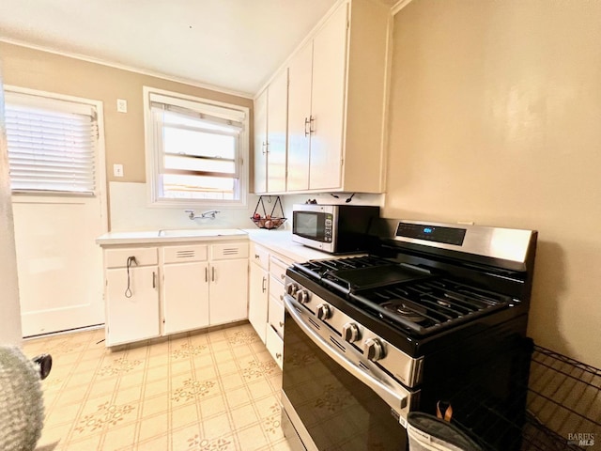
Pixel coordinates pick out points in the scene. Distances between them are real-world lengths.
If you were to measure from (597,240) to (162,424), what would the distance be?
2.13 metres

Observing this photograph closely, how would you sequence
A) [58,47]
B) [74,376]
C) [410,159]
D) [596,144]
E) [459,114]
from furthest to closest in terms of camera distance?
1. [58,47]
2. [74,376]
3. [410,159]
4. [459,114]
5. [596,144]

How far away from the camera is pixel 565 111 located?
0.90 meters

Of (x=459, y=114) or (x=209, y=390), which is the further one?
(x=209, y=390)

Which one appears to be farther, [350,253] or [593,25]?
[350,253]

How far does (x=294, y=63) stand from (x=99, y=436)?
8.80ft

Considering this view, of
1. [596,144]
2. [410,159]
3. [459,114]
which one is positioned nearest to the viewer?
[596,144]

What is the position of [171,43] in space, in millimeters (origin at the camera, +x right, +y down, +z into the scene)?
(-1014, -1427, 1968)

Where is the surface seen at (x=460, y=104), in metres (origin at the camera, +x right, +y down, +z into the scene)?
(0.78, -0.59, 1.23)

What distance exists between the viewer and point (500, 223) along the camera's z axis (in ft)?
3.56

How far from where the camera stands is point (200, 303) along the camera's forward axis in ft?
7.35

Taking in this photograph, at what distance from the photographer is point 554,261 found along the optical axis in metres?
0.93

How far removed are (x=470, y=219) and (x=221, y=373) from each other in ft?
6.14

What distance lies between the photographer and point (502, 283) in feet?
3.11

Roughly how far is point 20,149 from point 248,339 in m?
2.47

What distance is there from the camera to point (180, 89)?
2545mm

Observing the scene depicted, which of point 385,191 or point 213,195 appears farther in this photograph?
point 213,195

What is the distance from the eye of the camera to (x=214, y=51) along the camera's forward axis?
80.9 inches

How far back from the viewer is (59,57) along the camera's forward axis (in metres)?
2.12

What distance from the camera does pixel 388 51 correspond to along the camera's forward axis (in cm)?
156

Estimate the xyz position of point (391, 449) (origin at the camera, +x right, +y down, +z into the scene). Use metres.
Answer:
(0.25, 0.62, 0.69)

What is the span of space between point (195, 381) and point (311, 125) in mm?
1962

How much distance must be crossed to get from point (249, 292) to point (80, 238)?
1.60m
